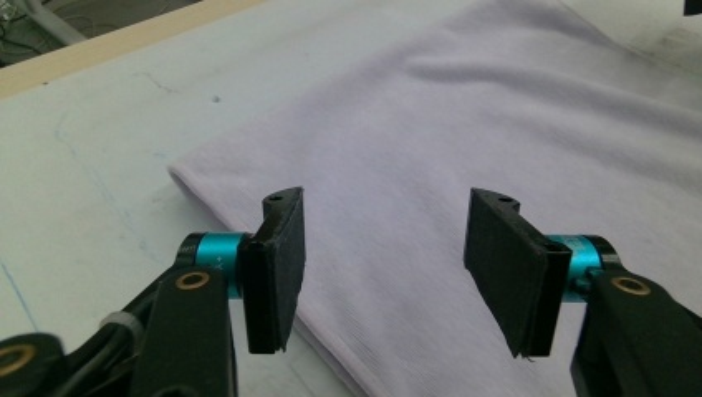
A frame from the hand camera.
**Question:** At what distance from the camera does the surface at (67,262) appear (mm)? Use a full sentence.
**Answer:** Seen from the camera, the surface at (67,262) lies at a depth of 176 mm.

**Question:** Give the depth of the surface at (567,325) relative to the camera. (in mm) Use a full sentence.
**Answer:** The surface at (567,325) sits 172 mm from the camera.

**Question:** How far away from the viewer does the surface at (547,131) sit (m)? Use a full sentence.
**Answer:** Looking through the camera, the surface at (547,131) is about 0.251 m away.

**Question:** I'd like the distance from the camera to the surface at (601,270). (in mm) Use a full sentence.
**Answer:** Seen from the camera, the surface at (601,270) lies at a depth of 74 mm.

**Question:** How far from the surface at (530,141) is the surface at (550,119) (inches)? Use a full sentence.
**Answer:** The estimated distance from the surface at (530,141) to the surface at (550,119) is 1.2 in.

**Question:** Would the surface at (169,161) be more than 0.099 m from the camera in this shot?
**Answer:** Yes

